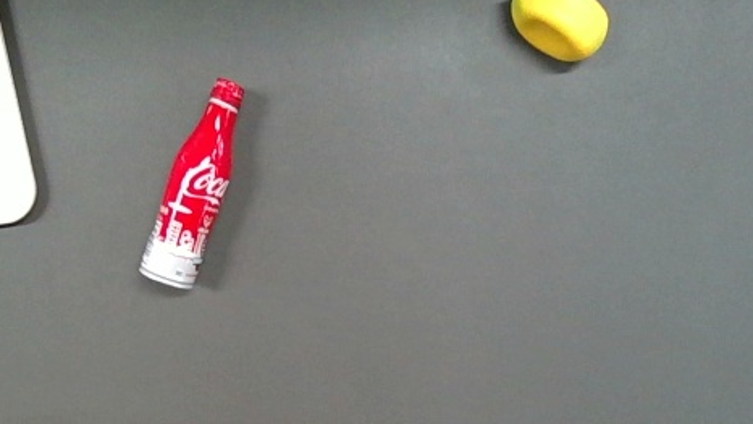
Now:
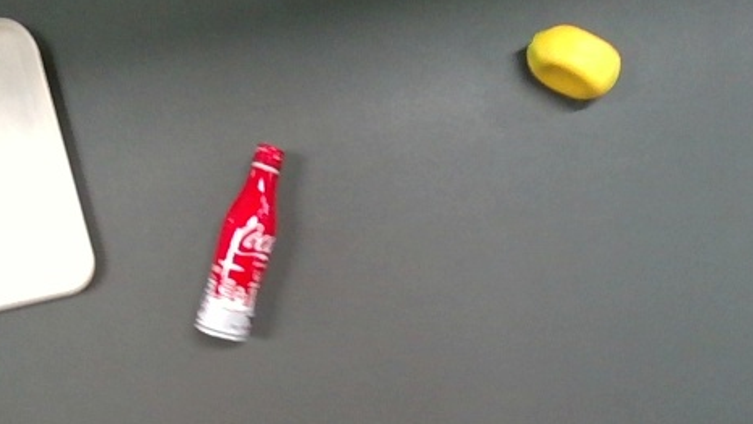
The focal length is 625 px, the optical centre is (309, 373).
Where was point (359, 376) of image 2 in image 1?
[309, 336]
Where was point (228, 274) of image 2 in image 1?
[175, 216]
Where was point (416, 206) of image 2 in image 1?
[381, 161]
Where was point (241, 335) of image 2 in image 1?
[186, 283]
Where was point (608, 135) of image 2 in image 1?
[589, 102]
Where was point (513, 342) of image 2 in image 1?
[471, 313]
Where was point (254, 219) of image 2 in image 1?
[207, 159]
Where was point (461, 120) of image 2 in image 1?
[436, 72]
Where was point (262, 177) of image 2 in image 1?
[219, 114]
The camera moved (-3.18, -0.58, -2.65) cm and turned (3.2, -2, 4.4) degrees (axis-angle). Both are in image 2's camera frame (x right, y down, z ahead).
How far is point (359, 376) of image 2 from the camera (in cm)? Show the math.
Same point in image 1: (309, 336)
Lens distortion: small
Corrected for the turn = (309, 336) rotated by (-3.2, 2, -4.4) degrees = (329, 370)
Shift in x = 329 - 359 = -30 px
Pixels from centre = 329 - 309 = 20 px
Depth = (focal length * move right - pixels from centre * move ahead) / shift = (625 * (-3.18) - 20 * (-2.65)) / (-30) = (-1987.5 - (-53)) / (-30) = -1934.5 / (-30) = 64.5 cm
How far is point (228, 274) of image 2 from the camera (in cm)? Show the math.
Same point in image 1: (175, 216)
Lens distortion: small
Corrected for the turn = (175, 216) rotated by (-3.2, 2, -4.4) degrees = (189, 263)
Shift in x = 189 - 228 = -39 px
Pixels from centre = 189 - 309 = -120 px
Depth = (focal length * move right - pixels from centre * move ahead) / shift = (625 * (-3.18) - (-120) * (-2.65)) / (-39) = (-1987.5 - 318) / (-39) = -2305.5 / (-39) = 59.1 cm
